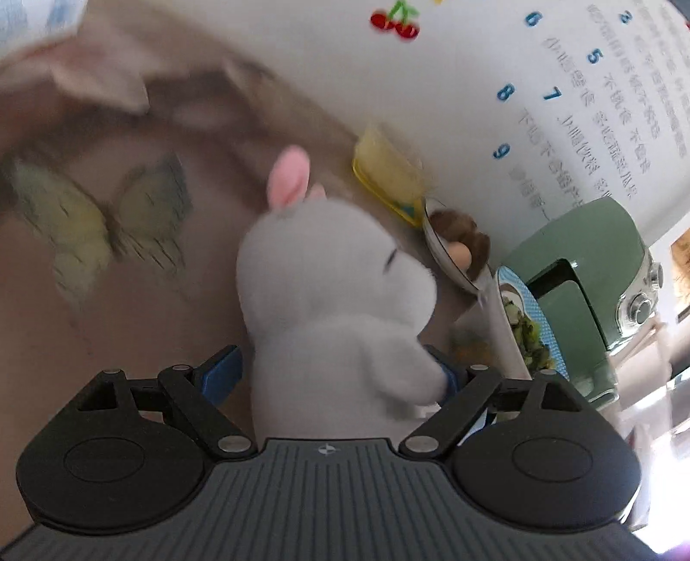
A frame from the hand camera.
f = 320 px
The range from the camera to the green appliance @ (595, 276) is 36.2 cm.
In this image, the depth of the grey plush rabbit @ (328, 294) is roughly 11.4 cm.
The camera sees the spot at pixel (505, 289) at a depth of 32.7 cm.
Depth comparison of the spot at pixel (586, 130) and the spot at pixel (248, 200): the farther is the spot at pixel (586, 130).
Comparing the spot at pixel (134, 190) with the spot at pixel (534, 184), the nearer to the camera is the spot at pixel (134, 190).
The depth gap between the spot at pixel (184, 201) and the farther spot at pixel (518, 166) is 30.6 cm.
